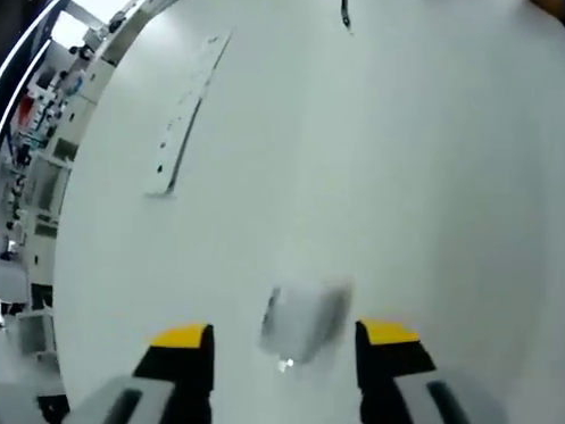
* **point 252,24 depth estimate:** 28 centimetres.
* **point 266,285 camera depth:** 17 centimetres.
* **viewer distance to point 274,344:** 13 centimetres.
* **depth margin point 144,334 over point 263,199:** 3 centimetres.
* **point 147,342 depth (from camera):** 22 centimetres.
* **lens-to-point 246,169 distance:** 21 centimetres.
